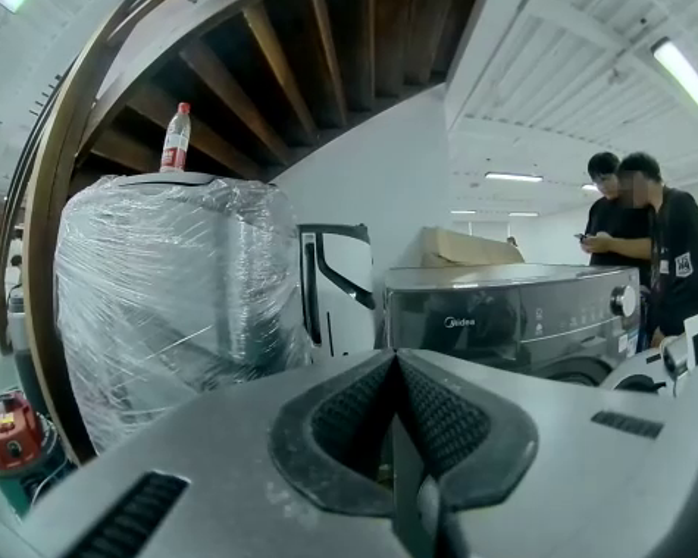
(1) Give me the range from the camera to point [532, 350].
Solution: 0.3 meters.
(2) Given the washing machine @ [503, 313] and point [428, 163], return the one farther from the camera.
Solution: Point [428, 163].
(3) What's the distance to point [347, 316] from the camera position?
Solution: 1.2 meters.
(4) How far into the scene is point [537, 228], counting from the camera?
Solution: 4.0 meters.
